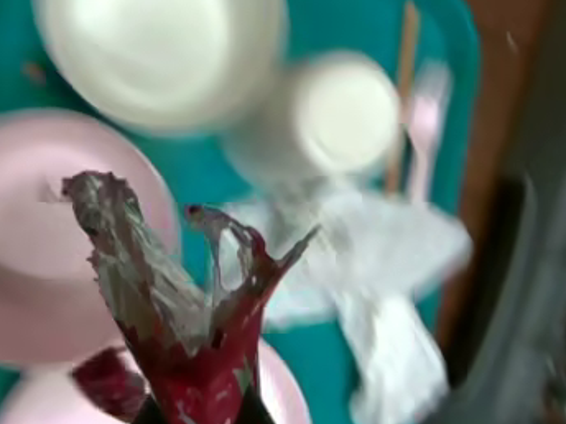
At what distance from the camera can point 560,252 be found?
0.347 meters

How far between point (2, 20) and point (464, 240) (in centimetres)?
27.0

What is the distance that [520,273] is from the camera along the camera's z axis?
363mm

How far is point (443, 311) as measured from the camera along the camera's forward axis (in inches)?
15.34

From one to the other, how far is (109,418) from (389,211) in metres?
0.193

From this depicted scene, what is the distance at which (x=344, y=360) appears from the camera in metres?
0.361

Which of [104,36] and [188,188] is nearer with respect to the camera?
[104,36]

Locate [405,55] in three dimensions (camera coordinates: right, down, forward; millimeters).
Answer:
(77, -101, 353)

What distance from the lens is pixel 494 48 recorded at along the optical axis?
0.390m

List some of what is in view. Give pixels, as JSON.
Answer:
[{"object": "wrapper", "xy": [178, 322]}]

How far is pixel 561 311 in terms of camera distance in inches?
13.24

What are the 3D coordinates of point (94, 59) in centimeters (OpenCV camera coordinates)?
(-9.6, -7.7, 25.8)

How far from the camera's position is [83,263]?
27.1cm

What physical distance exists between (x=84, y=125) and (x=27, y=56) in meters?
0.067

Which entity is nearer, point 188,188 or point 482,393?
point 188,188

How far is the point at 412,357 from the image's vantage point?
0.329m

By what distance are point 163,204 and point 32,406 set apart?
134 mm

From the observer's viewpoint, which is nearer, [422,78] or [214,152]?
[214,152]
